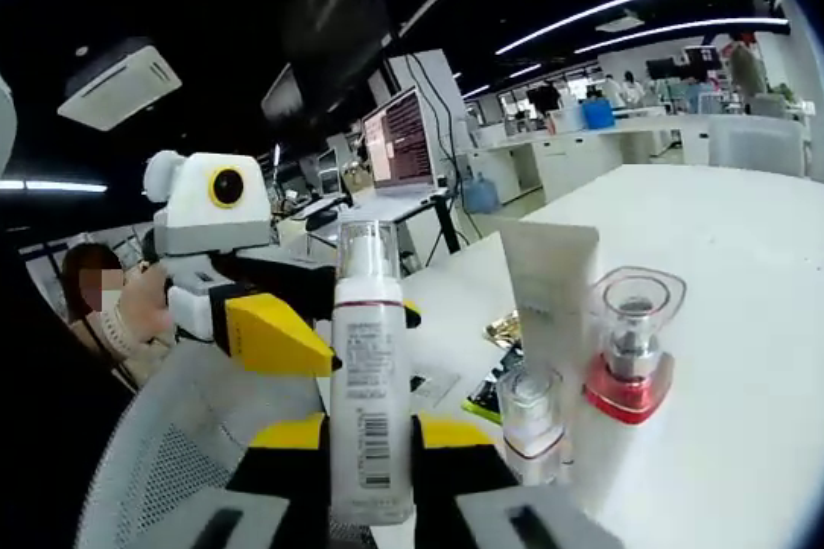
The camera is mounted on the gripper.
Width-wise, the upright white pump bottle comes in at 27 millimeters.
The upright white pump bottle has a depth from the camera of 105 millimeters.
Going straight from the tube at column 551, row 289 to the upright white pump bottle at column 368, row 380 covers 88 millimeters.
